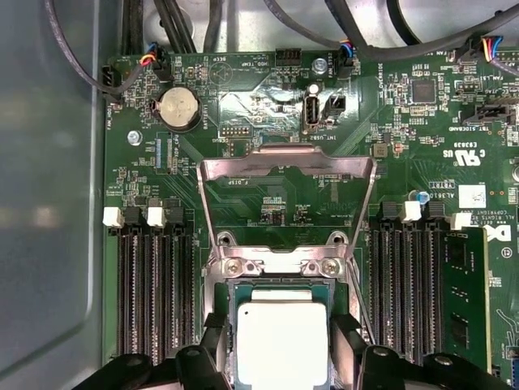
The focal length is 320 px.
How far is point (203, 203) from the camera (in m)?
0.16
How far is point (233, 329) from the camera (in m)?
0.15
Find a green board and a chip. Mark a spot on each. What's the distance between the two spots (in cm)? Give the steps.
Green board: at (406, 106), depth ≈ 16.0 cm
Chip: at (422, 88), depth ≈ 16.0 cm
Offset across the image ≈ 1.2 cm
Depth offset = 16.0 − 16.0 = 0.0 cm
Distance = √(offset across the image² + depth offset²) = √(1.2² + 0.0²) = 1.2 cm
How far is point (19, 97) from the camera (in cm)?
11.2
